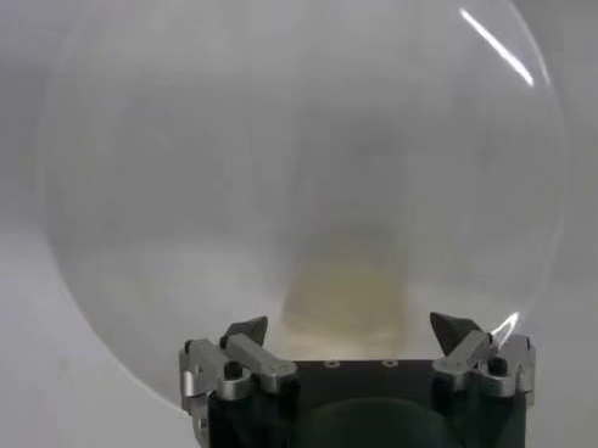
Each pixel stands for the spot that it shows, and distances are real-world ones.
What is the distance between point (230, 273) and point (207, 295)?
0.064 feet

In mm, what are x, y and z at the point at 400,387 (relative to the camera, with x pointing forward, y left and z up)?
(143, -37, -60)

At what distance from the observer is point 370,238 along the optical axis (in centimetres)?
25.8

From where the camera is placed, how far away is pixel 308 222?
10.06 inches

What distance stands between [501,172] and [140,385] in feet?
0.880

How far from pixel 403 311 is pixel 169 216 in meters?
0.160

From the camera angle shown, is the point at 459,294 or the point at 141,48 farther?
the point at 459,294

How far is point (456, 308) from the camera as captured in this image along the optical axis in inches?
10.38

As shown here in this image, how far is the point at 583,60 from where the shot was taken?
0.262 meters

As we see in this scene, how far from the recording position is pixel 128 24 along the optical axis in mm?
230

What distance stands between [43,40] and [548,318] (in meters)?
0.368

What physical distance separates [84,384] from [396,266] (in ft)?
0.683

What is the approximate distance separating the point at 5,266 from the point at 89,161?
0.272 ft

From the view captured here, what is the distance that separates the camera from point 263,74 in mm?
247

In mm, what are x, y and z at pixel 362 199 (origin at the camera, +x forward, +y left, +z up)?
(256, -41, 16)

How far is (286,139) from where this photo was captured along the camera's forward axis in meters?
0.252

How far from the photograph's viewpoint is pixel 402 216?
258mm

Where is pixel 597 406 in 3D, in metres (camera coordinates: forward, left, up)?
(0.280, -0.226, -0.138)

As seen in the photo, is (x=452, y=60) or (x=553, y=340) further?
(x=553, y=340)

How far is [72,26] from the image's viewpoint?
0.803 ft
